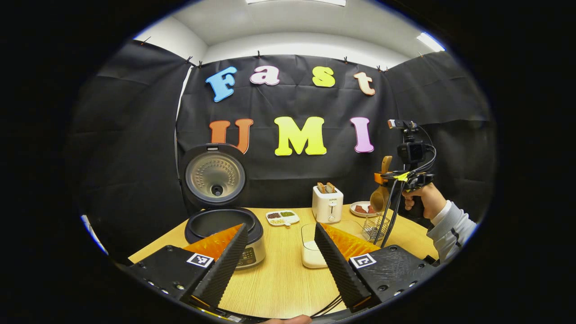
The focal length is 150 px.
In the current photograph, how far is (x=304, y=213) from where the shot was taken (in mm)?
706

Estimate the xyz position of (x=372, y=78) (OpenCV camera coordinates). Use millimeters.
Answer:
(732, -824, 853)

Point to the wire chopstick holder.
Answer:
(373, 227)

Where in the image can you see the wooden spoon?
(381, 196)

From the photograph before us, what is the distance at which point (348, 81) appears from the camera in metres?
0.87

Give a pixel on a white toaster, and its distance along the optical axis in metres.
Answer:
[328, 204], 0.557 metres

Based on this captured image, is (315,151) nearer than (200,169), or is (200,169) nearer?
(200,169)

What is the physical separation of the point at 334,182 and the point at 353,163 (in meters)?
0.20

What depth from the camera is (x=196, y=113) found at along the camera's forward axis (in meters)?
0.82

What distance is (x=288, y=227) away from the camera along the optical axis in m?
0.56

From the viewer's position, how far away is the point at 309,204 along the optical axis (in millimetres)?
891

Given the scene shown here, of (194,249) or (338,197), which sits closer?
(194,249)

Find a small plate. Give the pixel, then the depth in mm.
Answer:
(362, 209), 653 mm

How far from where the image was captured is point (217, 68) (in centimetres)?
82.2

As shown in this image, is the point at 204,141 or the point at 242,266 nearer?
the point at 242,266

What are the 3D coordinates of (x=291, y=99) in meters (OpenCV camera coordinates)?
(0.031, -0.501, 0.896)

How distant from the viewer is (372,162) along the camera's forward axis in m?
0.86

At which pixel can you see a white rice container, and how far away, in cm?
(312,249), 36.9 cm

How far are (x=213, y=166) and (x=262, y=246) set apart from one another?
298 mm

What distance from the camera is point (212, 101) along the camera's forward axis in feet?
2.76

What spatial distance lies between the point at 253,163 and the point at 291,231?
53.0 cm

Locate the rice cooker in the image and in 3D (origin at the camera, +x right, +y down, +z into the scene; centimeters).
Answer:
[207,222], at (-24.7, 20.6, 36.4)

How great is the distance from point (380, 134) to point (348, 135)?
0.852ft
